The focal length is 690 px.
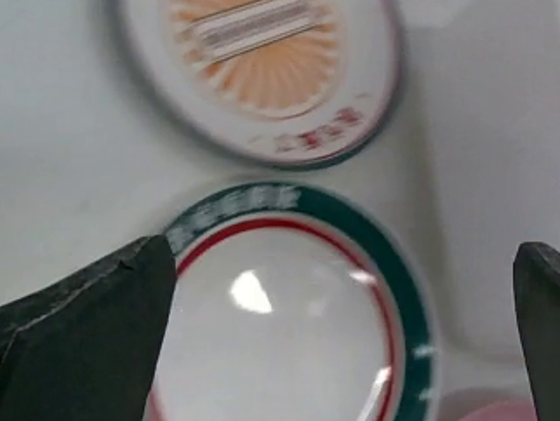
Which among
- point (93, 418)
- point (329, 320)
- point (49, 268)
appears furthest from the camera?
point (329, 320)

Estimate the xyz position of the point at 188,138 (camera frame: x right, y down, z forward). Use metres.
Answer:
(-0.053, -0.043, 0.412)

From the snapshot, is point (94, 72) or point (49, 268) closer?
point (49, 268)

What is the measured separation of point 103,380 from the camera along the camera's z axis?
12.0 cm

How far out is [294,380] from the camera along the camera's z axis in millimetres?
405

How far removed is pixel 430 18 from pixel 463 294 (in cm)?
23.9

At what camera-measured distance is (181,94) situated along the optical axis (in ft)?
1.362

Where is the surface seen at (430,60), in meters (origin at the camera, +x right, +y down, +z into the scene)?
(0.098, -0.098, 0.433)

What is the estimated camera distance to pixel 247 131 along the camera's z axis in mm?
427

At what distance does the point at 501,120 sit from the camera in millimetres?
365

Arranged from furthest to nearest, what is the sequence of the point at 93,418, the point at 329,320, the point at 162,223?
the point at 329,320, the point at 162,223, the point at 93,418

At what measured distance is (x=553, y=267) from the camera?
4.64 inches

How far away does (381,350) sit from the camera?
0.435 m

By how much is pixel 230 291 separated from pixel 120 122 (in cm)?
11.4

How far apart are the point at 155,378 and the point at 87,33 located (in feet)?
0.642

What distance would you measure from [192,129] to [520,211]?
7.65 inches

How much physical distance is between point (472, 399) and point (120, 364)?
15.13 inches

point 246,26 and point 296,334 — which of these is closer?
point 296,334

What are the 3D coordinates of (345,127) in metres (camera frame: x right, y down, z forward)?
(0.044, -0.055, 0.455)

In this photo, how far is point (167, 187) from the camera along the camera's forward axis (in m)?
0.401

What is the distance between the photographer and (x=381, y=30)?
497 mm

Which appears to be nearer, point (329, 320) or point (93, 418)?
point (93, 418)

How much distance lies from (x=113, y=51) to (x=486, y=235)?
0.240 m
